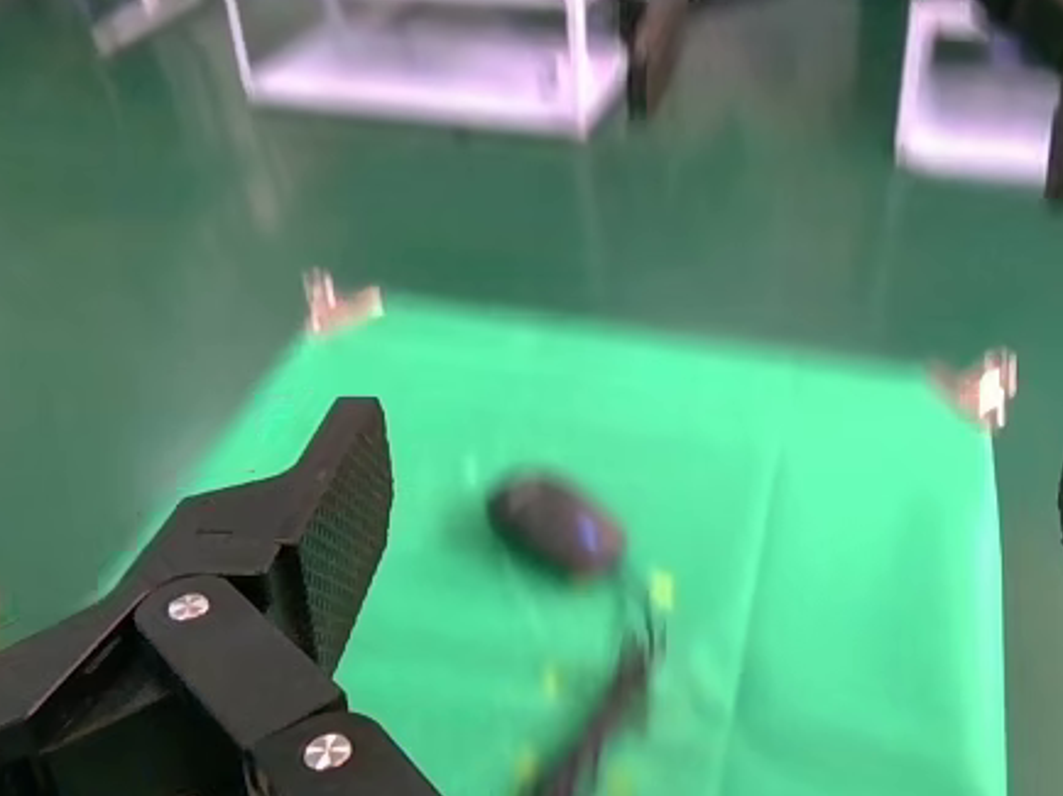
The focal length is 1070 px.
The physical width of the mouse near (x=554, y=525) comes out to 5.4 centimetres.
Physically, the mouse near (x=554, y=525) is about 9.4 centimetres in length.
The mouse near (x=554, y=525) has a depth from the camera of 68.9 centimetres.
